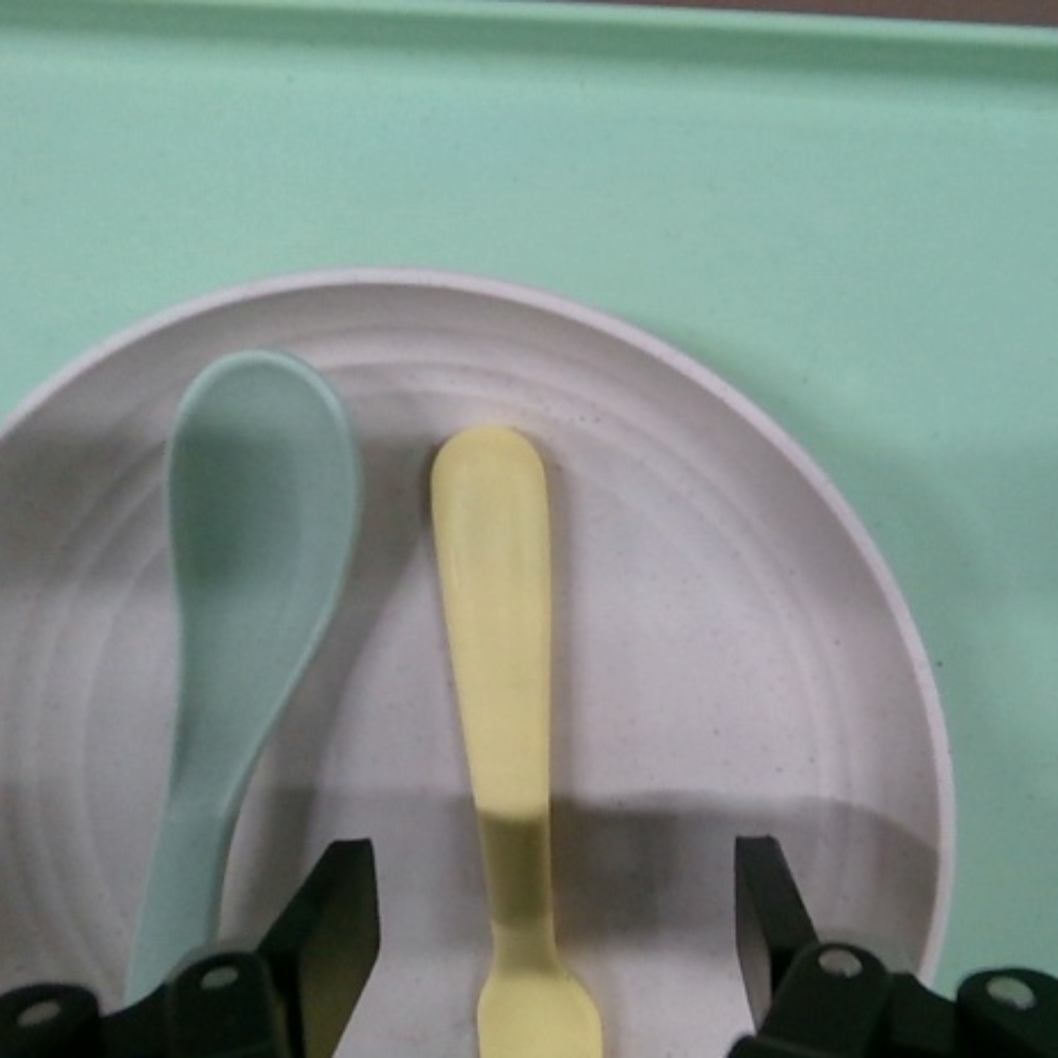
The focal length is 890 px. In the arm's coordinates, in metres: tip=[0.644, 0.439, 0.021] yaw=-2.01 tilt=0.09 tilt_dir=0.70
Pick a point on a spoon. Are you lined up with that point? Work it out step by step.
Spoon: at (540, 1027)
Going straight down, the gripper lands at: (563, 847)
Offset right in the picture ≈ -0.005 m
Offset up in the picture ≈ -0.034 m
Picture right, in the arm's axes = (cos(yaw), sin(yaw)) = (cos(-2.01), sin(-2.01)) = (-0.425, -0.905)
Picture up, in the arm's axes = (-sin(yaw), cos(yaw)) = (0.905, -0.425)
Move = offset right × picture right + offset up × picture up = -0.005 × (-0.425, -0.905) + (-0.034) × (0.905, -0.425) = (-0.029, 0.019) m
Goal = tip + move = (0.644, 0.439) + (-0.029, 0.019) = (0.615, 0.458) m
Length of the move = √((-0.029)² + 0.019²) = 0.035 m
Lined up (within 0.02 m)? 0.035 ≥ 0.02, so no
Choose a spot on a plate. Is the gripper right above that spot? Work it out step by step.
Plate: at (741, 686)
Going straight down, the gripper lands at: (563, 847)
Offset right in the picture ≈ 0.035 m
Offset up in the picture ≈ 0.032 m
Picture right, in the arm's axes = (cos(yaw), sin(yaw)) = (cos(-2.01), sin(-2.01)) = (-0.425, -0.905)
Picture up, in the arm's axes = (-sin(yaw), cos(yaw)) = (0.905, -0.425)
Move = offset right × picture right + offset up × picture up = 0.035 × (-0.425, -0.905) + 0.032 × (0.905, -0.425) = (0.014, -0.045) m
Goal = tip + move = (0.644, 0.439) + (0.014, -0.045) = (0.658, 0.394) m
Length of the move = √(0.014² + (-0.045)²) = 0.047 m
Lined up (within 0.02 m)? 0.047 ≥ 0.02, so no
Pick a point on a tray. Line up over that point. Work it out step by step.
Tray: at (1015, 268)
Going straight down, the gripper lands at: (563, 847)
Offset right in the picture ≈ 0.087 m
Offset up in the picture ≈ 0.112 m
Picture right, in the arm's axes = (cos(yaw), sin(yaw)) = (cos(-2.01), sin(-2.01)) = (-0.425, -0.905)
Picture up, in the arm's axes = (-sin(yaw), cos(yaw)) = (0.905, -0.425)
Move = offset right × picture right + offset up × picture up = 0.087 × (-0.425, -0.905) + 0.112 × (0.905, -0.425) = (0.064, -0.126) m
Goal = tip + move = (0.644, 0.439) + (0.064, -0.126) = (0.708, 0.313) m
Length of the move = √(0.064² + (-0.126)²) = 0.141 m
Lined up to begin with (within 0.02 m)? 0.141 ≥ 0.02, so no
